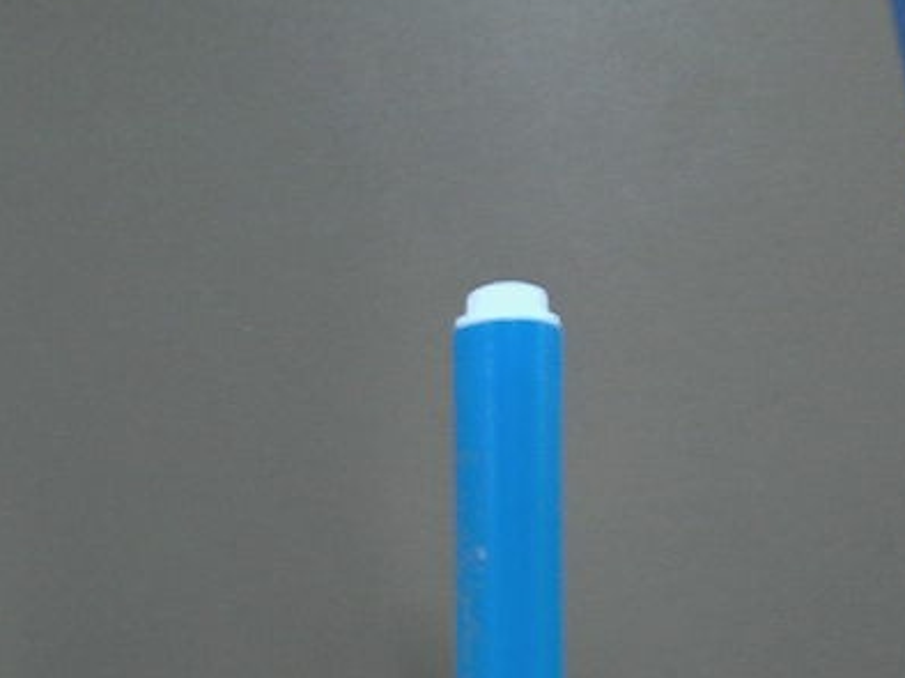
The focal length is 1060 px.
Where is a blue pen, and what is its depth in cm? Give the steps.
Position in the image: (508, 334)
Edge pixels: (459, 665), (562, 665)
Span in the image = 562 - 459 = 103 px
Actual span ~ 1.4 cm
Depth = focal length * actual span / span in the image = 1060 * 1.4 / 103 = 14.4 cm
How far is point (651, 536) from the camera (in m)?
0.308
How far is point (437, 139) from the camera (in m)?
0.308
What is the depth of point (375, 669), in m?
0.312
